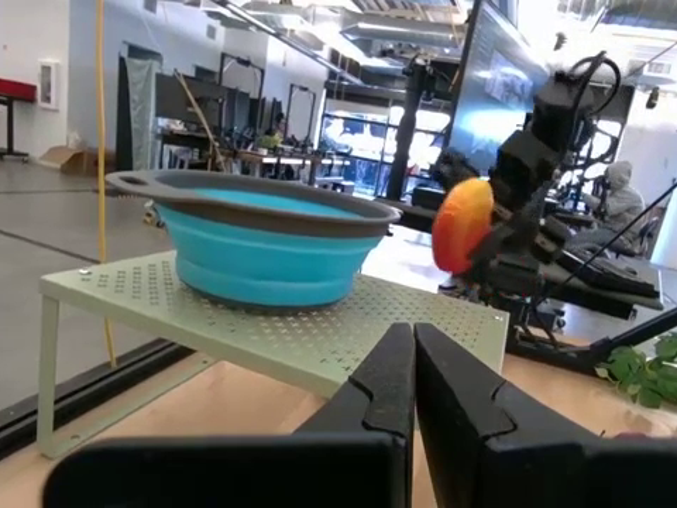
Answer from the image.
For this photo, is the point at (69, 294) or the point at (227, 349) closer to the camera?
The nearer one is the point at (227, 349).

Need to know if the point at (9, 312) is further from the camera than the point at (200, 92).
No

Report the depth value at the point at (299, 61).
About 5.21 metres from the camera.

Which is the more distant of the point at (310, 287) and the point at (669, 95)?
The point at (669, 95) is the farther one.

